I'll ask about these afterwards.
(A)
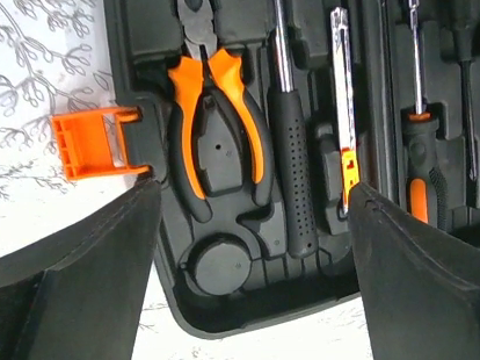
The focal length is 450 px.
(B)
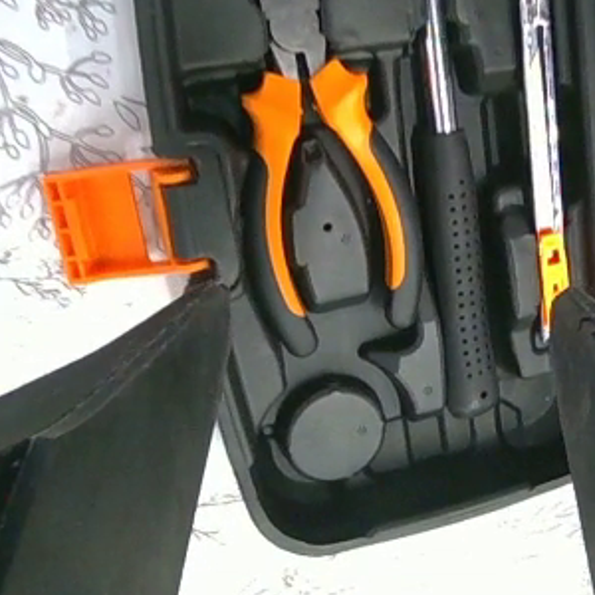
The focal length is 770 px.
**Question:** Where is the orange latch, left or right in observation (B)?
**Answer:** left

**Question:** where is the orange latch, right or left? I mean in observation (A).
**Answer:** left

